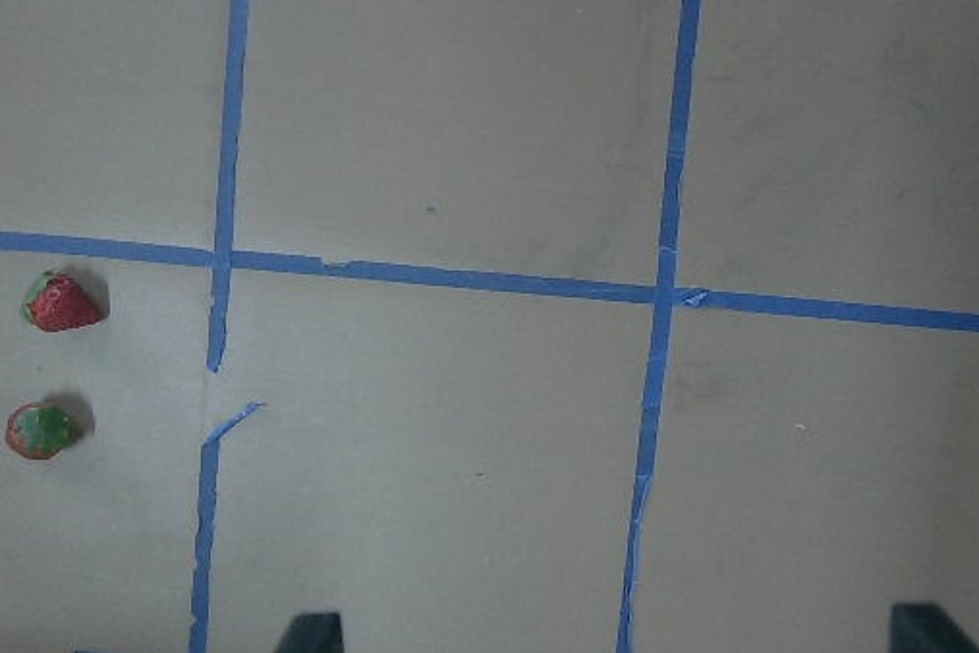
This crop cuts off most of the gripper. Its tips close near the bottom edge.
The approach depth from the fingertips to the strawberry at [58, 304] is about thirty-one centimetres.
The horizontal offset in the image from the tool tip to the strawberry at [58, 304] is twenty-seven centimetres to the left.
